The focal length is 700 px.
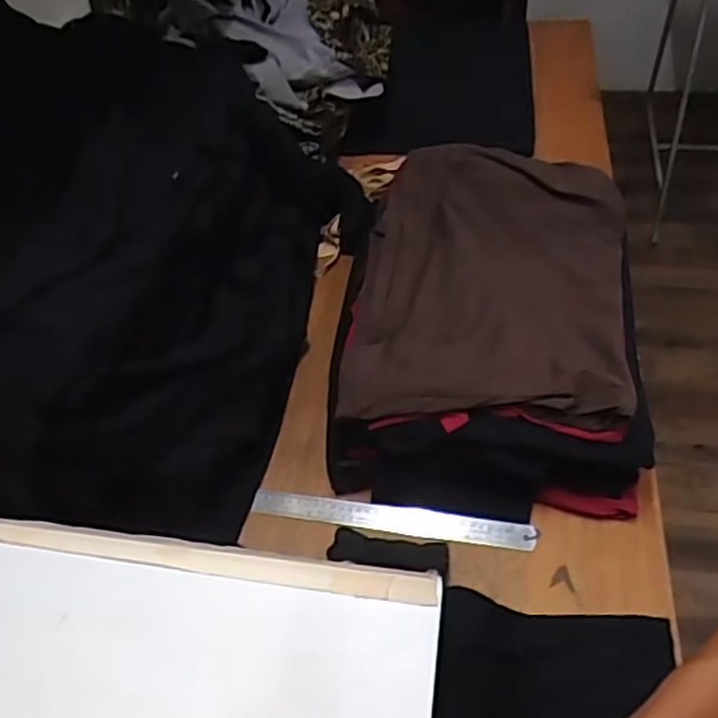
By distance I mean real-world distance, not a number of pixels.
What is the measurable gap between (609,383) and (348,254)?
0.488 meters

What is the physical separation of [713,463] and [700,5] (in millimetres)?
1317

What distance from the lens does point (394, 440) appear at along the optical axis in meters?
0.768

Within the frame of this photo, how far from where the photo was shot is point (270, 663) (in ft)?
1.744

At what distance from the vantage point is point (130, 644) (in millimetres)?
550

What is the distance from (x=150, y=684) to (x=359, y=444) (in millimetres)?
335

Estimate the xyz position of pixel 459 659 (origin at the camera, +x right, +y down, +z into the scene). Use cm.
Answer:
(9.3, 27.5, 64.0)

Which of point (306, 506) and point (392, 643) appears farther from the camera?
point (306, 506)

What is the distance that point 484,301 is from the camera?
34.41 inches

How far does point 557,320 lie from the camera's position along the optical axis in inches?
34.36

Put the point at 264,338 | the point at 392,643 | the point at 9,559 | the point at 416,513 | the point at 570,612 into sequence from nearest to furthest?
the point at 392,643, the point at 9,559, the point at 570,612, the point at 416,513, the point at 264,338

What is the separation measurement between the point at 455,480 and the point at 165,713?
38.2cm

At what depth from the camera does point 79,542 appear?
24.25 inches

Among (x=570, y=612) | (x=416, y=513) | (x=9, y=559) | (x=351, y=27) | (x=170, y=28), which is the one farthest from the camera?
(x=351, y=27)

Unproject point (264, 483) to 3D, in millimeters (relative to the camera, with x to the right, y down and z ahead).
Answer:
(-113, 150, 839)

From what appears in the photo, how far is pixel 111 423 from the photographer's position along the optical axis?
2.224 feet

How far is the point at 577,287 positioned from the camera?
91.6 cm

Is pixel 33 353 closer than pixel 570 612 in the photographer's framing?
Yes

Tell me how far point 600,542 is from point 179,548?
1.477 feet

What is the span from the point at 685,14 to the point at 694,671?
2181mm

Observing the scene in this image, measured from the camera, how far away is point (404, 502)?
31.56 inches

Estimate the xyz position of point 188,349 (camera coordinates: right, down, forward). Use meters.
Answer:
(-0.181, -0.010, 0.741)

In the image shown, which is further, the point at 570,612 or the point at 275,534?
the point at 275,534
